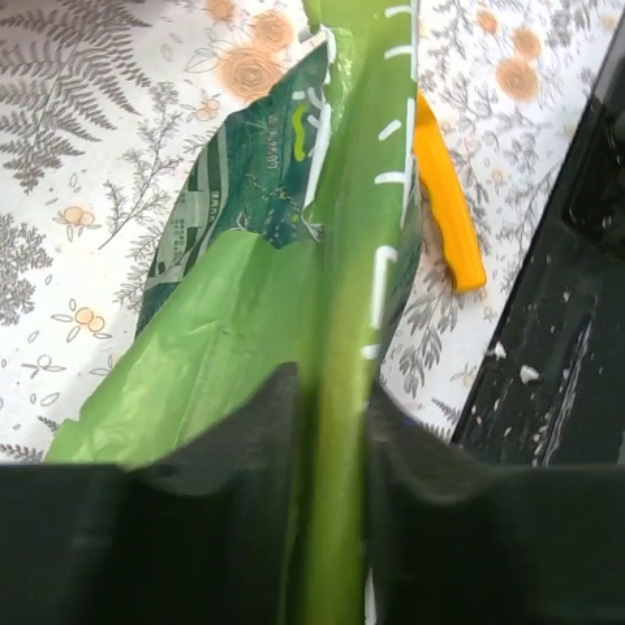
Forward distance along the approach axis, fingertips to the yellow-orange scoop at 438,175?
20.3 centimeters from the fingertips.

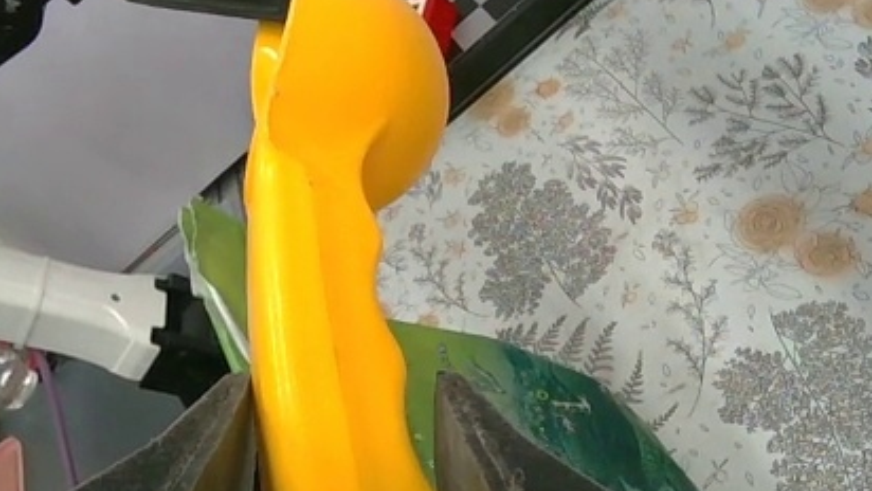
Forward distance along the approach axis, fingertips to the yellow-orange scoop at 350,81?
6.2 centimeters from the fingertips.

